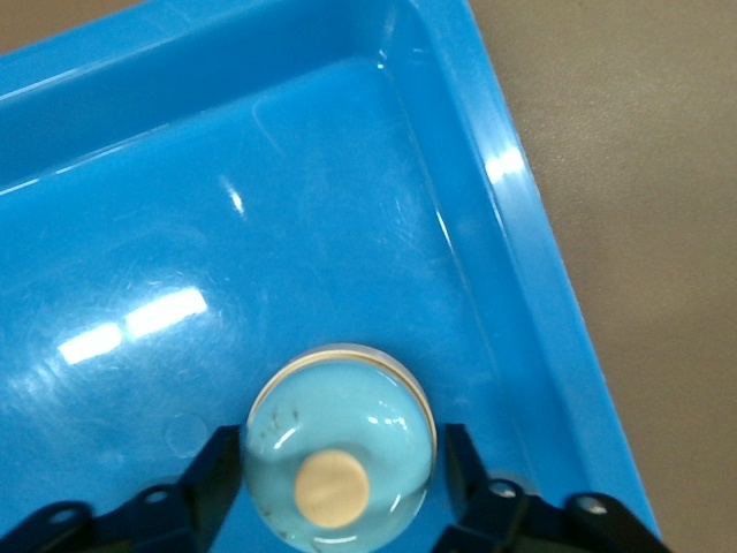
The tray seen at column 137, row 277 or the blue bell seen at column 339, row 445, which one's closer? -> The blue bell.
